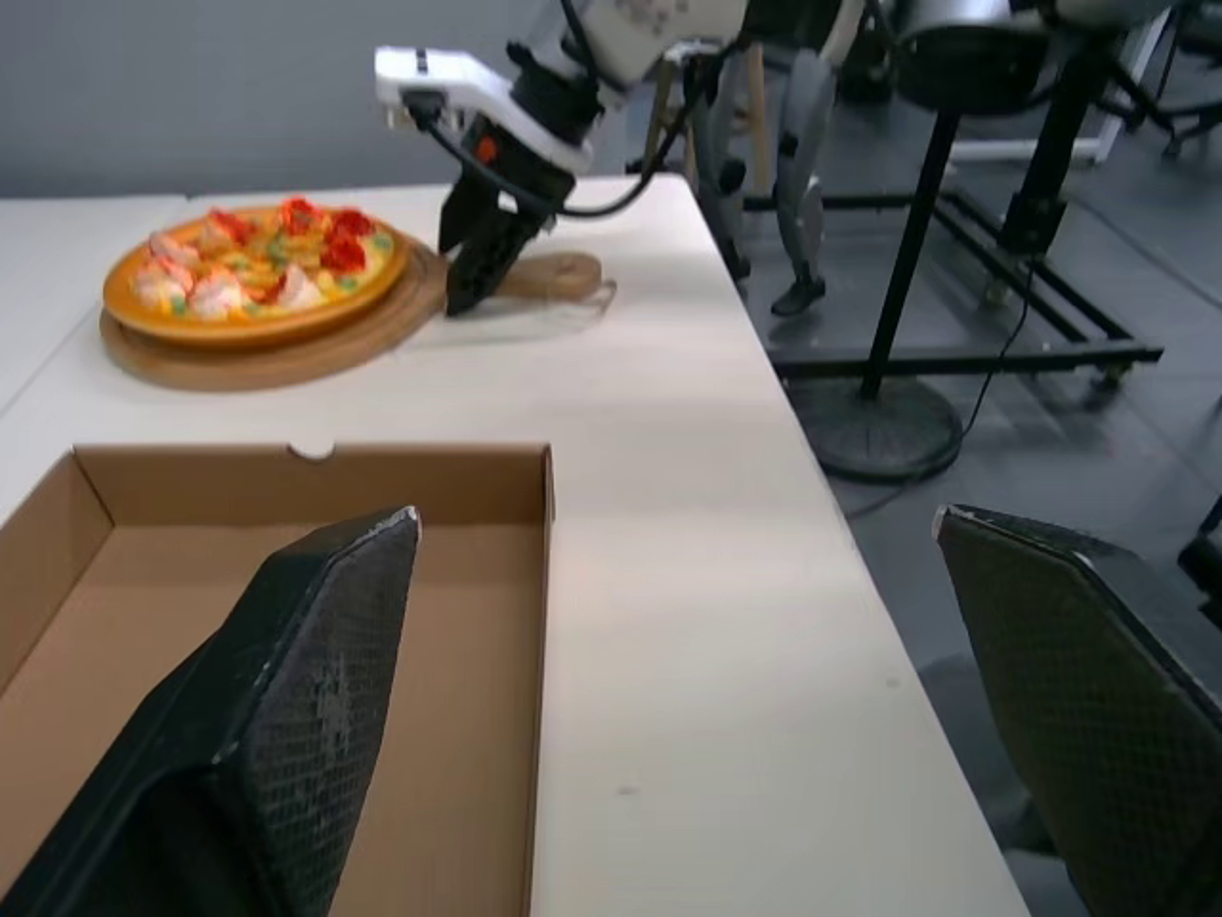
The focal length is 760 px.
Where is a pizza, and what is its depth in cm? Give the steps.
Position in the image: (252, 266)
Opposite edges: (130, 280), (394, 242)
Span in the image = √((394 - 130)² + (280 - 242)²) = 267 px
Actual span ≈ 14.8 cm
Distance from the camera = focal length · actual span / span in the image = 760 · 14.8 / 267 = 42.1 cm
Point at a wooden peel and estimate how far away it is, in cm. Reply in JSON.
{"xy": [566, 276], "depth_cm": 48.5}
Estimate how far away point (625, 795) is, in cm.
24.0
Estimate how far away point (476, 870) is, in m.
0.213
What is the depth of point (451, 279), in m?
0.450
